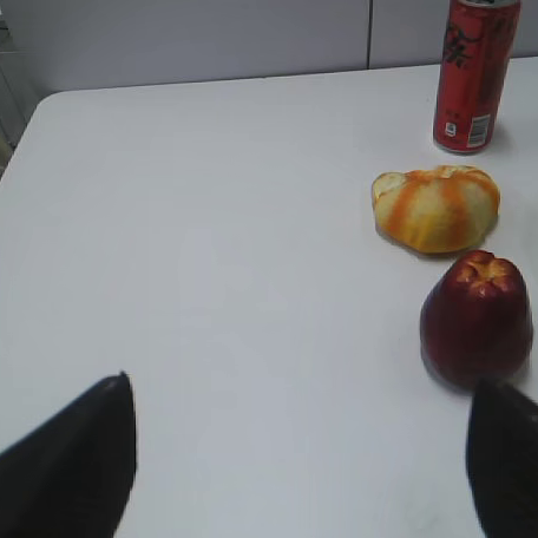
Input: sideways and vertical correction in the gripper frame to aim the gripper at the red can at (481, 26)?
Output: It's 14.6 centimeters right and 8.2 centimeters up in the gripper's frame.
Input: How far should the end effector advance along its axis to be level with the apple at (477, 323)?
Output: I'd say 19.8 centimeters.
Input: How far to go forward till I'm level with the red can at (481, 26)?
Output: About 38.8 centimeters.
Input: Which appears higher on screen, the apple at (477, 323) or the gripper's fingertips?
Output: In the picture, the apple at (477, 323) appears higher than the gripper's fingertips.
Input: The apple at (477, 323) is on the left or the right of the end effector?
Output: Going by the photo, right.
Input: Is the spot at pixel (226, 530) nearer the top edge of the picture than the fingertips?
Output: No.
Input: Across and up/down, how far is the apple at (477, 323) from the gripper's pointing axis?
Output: In the gripper's own frame, pointing the fingers straight at the apple at (477, 323) calls for a shift of 10.5 centimeters right and 7.9 centimeters down.
